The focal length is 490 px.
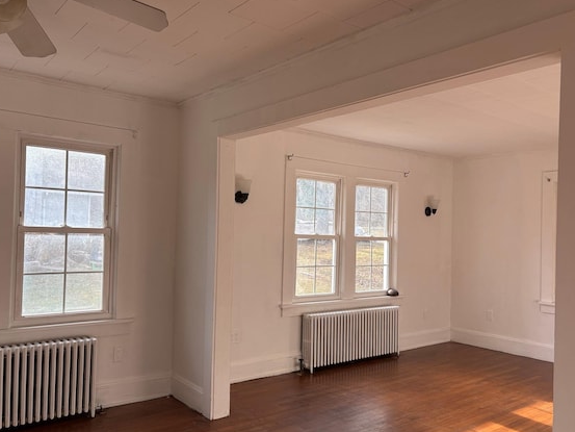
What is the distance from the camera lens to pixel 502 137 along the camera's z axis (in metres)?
5.35

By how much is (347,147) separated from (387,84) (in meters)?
3.17

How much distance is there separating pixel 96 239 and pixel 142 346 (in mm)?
982

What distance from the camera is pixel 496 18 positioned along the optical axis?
2116mm

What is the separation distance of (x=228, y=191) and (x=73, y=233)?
4.17 ft

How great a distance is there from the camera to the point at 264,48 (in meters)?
3.00

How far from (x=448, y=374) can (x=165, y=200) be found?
3388 mm

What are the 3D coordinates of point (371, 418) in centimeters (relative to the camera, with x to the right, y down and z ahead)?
(67, 160, 386)

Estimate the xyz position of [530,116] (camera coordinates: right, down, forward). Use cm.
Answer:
(216, -88, 435)

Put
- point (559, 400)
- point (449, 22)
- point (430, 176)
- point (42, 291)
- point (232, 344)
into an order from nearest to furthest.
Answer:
point (559, 400)
point (449, 22)
point (42, 291)
point (232, 344)
point (430, 176)

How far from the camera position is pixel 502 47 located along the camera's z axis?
2077 mm

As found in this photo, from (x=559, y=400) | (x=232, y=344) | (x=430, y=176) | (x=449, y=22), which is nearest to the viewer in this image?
(x=559, y=400)

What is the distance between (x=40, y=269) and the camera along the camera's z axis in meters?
3.83

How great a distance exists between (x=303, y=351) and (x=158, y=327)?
1.64 metres

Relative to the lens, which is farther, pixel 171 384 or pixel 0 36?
pixel 171 384

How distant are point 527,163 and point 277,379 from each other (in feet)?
13.0

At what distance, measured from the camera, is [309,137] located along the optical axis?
535 cm

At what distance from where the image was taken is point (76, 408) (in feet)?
12.4

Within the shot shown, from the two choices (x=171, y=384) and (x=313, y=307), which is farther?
(x=313, y=307)

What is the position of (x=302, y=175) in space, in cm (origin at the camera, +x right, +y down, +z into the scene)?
(16, -44, 537)

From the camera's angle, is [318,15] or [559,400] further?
[318,15]

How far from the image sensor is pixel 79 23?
8.92ft

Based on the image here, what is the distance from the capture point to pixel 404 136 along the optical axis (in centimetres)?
546
